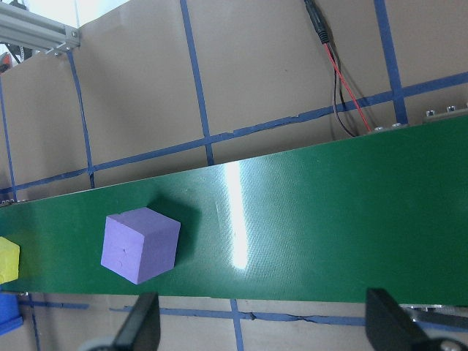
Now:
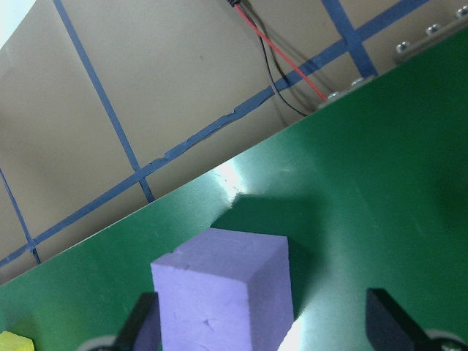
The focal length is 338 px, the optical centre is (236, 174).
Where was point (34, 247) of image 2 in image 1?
[92, 172]
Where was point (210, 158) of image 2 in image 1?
[269, 144]
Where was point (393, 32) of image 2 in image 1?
[427, 98]
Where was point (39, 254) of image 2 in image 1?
[94, 179]
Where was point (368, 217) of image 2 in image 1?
[378, 209]
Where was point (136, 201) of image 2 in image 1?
[198, 159]
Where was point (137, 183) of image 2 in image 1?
[203, 146]
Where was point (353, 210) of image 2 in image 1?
[370, 202]
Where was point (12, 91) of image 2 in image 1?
[116, 44]
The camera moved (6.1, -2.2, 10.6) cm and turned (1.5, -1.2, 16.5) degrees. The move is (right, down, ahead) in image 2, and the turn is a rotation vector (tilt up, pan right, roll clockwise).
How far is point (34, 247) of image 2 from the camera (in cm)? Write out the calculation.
Same point in image 1: (92, 172)
Lens distortion: small
With the camera's turn undone = (92, 172) rotated by (-1.5, 1.2, -16.5) degrees = (107, 220)
Shift in x = 107 - 34 = 73 px
Pixels from centre = 107 - 236 = -129 px
Depth = (focal length × move right - pixels from centre × move ahead) / shift = (338 × 6.1 - (-129) × 10.6) / 73 = (2061.8 - (-1367.4)) / 73 = 3429.2 / 73 = 47.0 cm
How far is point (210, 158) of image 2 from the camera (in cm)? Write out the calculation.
Same point in image 1: (269, 144)
Lens distortion: small
With the camera's turn undone = (269, 144) rotated by (-1.5, 1.2, -16.5) degrees = (267, 144)
Shift in x = 267 - 210 = 57 px
Pixels from centre = 267 - 236 = 31 px
Depth = (focal length × move right - pixels from centre × move ahead) / shift = (338 × 6.1 - 31 × 10.6) / 57 = (2061.8 - 328.6) / 57 = 1733.2 / 57 = 30.4 cm
